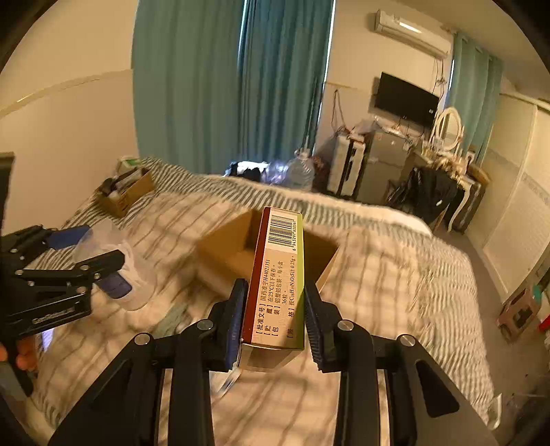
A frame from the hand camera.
In reality, the medicine box is 3 centimetres wide.
The medicine box has a depth from the camera of 11 centimetres.
